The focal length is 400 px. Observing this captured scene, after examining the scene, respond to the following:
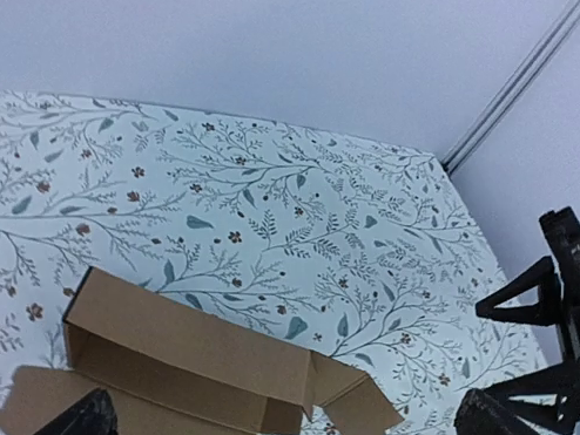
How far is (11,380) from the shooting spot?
25.9 centimetres

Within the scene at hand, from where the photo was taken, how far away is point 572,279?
0.206m

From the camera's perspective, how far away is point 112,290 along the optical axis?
0.857 feet

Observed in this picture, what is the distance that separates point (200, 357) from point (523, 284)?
0.256 meters

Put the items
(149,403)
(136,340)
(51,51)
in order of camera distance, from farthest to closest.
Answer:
1. (51,51)
2. (149,403)
3. (136,340)

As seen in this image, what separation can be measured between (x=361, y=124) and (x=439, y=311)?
35.4 centimetres

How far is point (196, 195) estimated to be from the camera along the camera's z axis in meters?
0.472

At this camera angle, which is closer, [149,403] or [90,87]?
[149,403]

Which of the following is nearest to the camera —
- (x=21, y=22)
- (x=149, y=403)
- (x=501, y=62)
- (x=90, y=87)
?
(x=149, y=403)

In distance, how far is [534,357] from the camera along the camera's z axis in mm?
546

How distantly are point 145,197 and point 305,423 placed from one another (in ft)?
0.980

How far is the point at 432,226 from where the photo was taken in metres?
0.641

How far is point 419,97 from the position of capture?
67.8 cm

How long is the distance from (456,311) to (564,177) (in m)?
0.338

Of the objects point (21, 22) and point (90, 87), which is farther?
point (90, 87)

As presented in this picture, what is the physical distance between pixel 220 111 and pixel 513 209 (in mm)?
578

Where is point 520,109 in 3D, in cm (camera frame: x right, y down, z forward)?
(46.4, -21.5, 69.3)

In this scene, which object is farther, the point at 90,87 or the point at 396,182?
the point at 396,182

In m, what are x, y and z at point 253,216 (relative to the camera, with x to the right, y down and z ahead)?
(-0.045, -0.001, 0.488)

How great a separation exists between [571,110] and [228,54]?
0.606 m

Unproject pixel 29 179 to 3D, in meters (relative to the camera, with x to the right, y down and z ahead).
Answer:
(-0.290, -0.041, 0.381)

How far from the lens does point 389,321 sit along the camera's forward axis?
472 millimetres

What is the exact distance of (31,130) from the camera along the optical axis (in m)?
0.420
